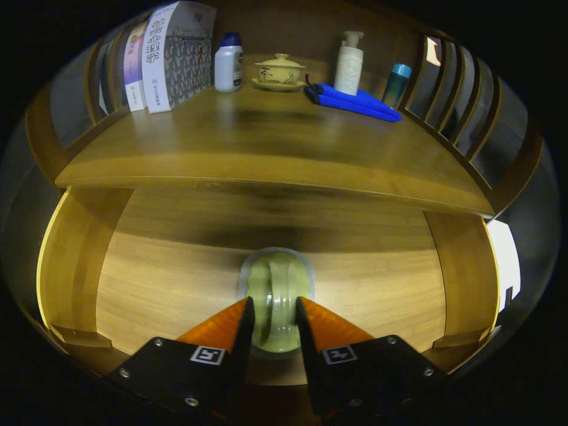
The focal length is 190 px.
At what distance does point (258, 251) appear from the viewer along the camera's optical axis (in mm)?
203

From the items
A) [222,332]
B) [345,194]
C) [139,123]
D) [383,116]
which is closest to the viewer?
[222,332]

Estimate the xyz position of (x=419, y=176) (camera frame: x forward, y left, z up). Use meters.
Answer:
(0.154, -0.134, 0.043)

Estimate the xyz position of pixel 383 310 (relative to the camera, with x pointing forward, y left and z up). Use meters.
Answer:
(0.177, -0.118, -0.128)

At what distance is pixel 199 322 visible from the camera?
14.8cm

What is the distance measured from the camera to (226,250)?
20.2 cm

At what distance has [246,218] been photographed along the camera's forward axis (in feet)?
0.761

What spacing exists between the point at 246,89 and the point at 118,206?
0.283 m

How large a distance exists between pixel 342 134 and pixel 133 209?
0.283m

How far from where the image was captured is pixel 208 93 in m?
0.233

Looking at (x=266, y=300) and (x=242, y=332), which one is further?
(x=266, y=300)

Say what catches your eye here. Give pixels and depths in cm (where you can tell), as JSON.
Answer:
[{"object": "table", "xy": [269, 148], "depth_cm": 14.2}, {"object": "pump bottle", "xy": [349, 65]}, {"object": "drawer", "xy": [186, 286], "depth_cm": 16.9}, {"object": "back stand upright boxes", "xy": [168, 56]}, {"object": "saucer", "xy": [278, 87], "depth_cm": 24.0}, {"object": "blue cap", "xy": [231, 39]}]

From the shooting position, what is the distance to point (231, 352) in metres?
0.064

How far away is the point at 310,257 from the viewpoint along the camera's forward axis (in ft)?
0.689

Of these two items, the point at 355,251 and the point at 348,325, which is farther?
the point at 355,251

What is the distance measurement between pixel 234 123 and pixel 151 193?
0.172 meters

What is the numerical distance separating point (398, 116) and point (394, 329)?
339mm

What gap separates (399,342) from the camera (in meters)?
0.057
